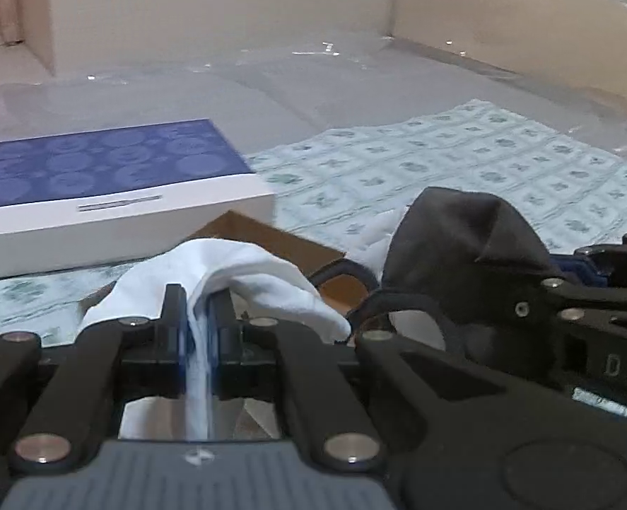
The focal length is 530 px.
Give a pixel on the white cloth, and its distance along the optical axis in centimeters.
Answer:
(213, 279), 13.9 centimeters

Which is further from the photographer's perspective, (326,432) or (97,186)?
(97,186)

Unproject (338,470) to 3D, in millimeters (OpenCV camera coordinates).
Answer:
(4, 28, 64)

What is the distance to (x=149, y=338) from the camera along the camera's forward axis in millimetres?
105

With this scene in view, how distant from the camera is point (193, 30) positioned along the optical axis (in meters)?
1.371

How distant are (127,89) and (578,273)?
111.7 centimetres

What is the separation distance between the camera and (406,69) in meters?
1.426

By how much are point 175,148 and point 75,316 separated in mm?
308

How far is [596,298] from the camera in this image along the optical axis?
0.141m

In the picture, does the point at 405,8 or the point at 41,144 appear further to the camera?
the point at 405,8

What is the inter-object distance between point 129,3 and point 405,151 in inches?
34.27

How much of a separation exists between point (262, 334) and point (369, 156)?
778mm

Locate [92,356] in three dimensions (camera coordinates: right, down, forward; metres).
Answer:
(-0.038, 0.019, 0.086)

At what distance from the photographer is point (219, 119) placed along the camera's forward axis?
96.7 cm

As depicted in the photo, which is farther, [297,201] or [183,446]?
[297,201]

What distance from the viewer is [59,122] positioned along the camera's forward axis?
882 mm

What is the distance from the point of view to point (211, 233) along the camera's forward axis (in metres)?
0.548

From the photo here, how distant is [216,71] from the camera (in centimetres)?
125.3
